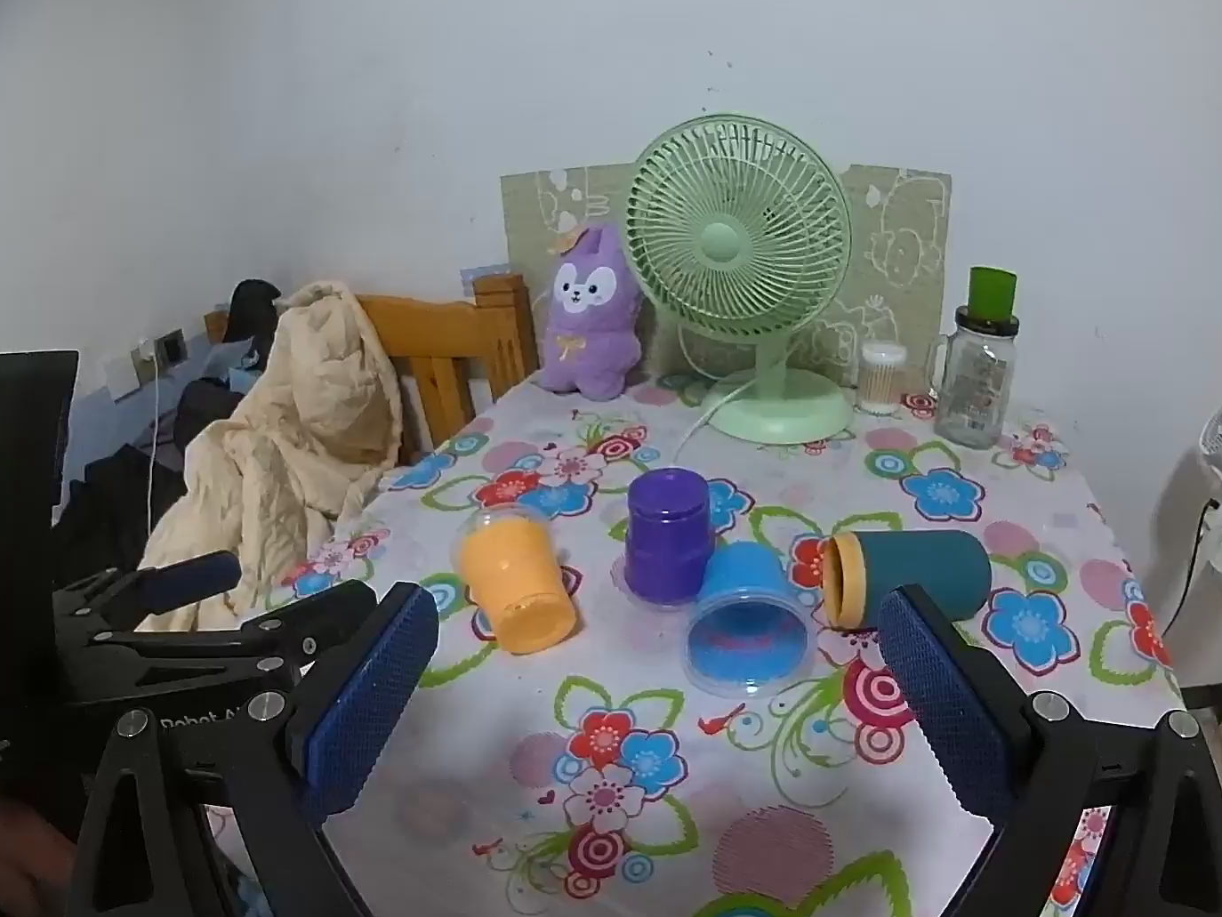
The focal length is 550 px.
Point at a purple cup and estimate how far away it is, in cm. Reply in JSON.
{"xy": [668, 502], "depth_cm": 33.9}
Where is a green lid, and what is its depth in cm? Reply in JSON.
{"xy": [989, 285], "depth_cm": 45.9}
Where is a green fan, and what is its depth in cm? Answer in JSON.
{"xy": [737, 221], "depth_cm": 43.4}
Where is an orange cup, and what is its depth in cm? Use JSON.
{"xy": [505, 558], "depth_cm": 32.9}
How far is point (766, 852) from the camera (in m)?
0.203
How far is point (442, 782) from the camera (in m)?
0.241
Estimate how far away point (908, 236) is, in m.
0.576
